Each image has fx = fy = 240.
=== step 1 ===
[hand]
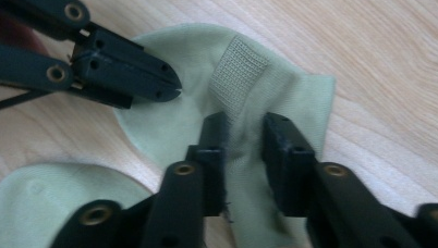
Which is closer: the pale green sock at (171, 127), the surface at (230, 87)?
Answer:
The surface at (230, 87).
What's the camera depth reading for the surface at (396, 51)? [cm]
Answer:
12.7 centimeters.
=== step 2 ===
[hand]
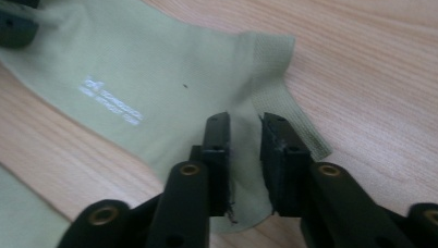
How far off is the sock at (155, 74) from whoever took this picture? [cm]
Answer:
13.7 centimeters.
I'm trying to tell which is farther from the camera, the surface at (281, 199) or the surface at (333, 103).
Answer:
The surface at (333, 103).
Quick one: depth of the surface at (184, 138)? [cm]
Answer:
11.7 centimeters.
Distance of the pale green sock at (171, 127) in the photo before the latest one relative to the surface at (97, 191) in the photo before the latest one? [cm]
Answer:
4.4 centimeters.
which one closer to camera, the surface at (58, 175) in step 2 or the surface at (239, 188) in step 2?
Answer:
The surface at (239, 188) in step 2.
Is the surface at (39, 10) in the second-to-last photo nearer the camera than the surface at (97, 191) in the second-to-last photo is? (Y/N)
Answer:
Y.
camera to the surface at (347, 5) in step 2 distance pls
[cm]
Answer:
13.8 centimeters.
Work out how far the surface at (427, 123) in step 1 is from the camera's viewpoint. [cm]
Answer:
11.7 centimeters.
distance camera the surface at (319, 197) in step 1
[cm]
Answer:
6.5 centimeters.
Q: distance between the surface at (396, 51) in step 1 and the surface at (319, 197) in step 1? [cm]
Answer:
11.0 centimeters.
